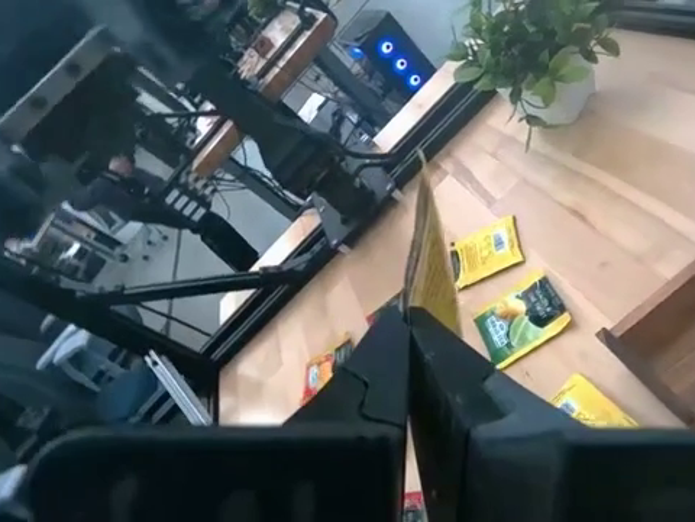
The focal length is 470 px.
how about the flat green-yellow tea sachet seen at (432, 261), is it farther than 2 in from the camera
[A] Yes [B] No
A
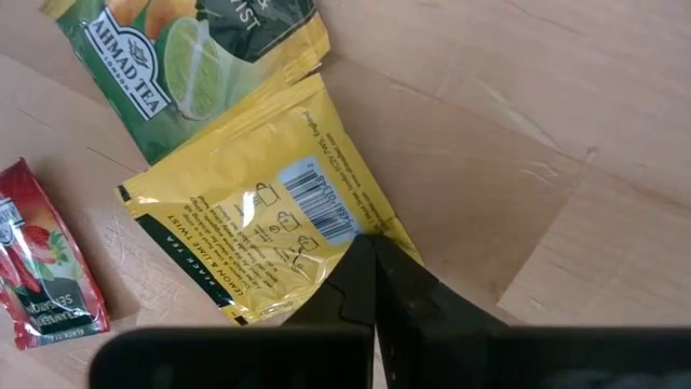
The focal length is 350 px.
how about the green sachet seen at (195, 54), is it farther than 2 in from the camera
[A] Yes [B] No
A
